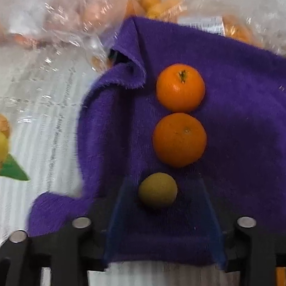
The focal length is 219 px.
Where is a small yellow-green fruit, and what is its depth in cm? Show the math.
Pixel: (157, 192)
Endpoints: (157, 172), (157, 208)
Size in pixels = 208 - 172 = 36 px
Actual size ≈ 2.3 cm
Depth = focal length × actual size / size in pixels = 219 × 2.3 / 36 = 14.0 cm
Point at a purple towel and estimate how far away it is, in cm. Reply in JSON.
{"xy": [267, 106], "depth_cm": 22.7}
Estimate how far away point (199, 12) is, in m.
0.227
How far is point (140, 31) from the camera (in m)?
0.206
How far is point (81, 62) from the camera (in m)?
0.204
